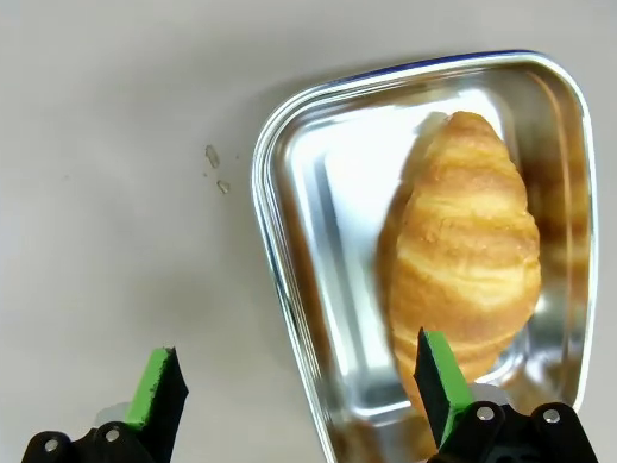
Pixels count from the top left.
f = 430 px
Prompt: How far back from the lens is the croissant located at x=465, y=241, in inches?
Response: Approximately 6.4 in

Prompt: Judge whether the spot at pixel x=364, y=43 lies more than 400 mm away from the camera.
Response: No

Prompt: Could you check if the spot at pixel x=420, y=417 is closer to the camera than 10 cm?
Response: No

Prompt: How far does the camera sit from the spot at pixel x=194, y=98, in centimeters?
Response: Approximately 17.6 cm

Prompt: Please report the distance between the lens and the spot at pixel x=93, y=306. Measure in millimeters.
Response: Approximately 200 mm

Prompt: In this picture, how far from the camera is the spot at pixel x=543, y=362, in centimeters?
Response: Approximately 19.9 cm

